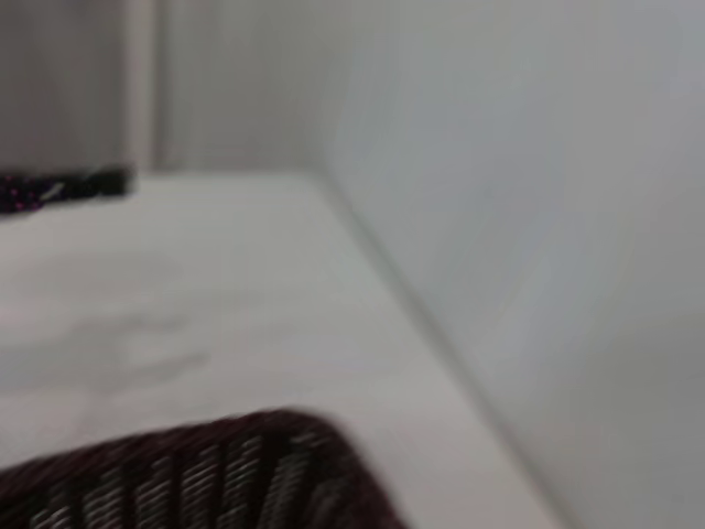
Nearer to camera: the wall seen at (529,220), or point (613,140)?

point (613,140)

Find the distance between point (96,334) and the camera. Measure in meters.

0.515 m

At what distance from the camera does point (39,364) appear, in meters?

0.481 m

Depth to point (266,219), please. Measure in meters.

0.681 m

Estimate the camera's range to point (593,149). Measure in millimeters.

397 mm

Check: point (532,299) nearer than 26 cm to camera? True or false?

false

